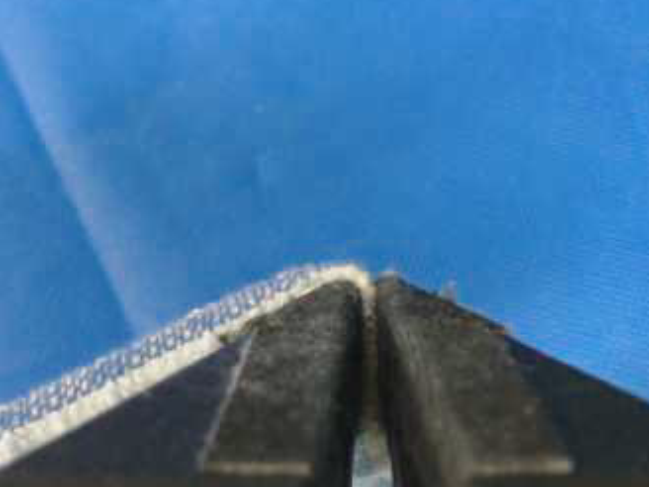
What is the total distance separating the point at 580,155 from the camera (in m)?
0.286

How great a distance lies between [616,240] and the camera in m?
0.281

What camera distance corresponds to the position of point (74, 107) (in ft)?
0.935

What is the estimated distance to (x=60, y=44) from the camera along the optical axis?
28.9cm

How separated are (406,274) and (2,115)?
95 mm

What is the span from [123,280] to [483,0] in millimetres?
104

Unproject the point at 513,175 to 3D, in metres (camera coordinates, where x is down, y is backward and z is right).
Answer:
(-0.015, -0.284, 0.042)

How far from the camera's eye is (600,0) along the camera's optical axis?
0.974 ft

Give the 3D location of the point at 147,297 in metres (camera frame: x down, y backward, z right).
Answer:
(0.012, -0.274, -0.038)

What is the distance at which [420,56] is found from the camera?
11.47 inches

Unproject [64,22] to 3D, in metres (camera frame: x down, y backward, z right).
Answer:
(-0.050, -0.290, -0.058)

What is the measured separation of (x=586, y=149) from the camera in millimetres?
287

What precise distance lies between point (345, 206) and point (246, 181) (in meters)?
0.022

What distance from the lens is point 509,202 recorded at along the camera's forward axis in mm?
283

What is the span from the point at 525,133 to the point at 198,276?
79 mm

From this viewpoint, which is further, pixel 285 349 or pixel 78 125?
pixel 78 125

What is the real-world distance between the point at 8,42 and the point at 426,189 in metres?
0.099

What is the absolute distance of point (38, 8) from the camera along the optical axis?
0.291 m
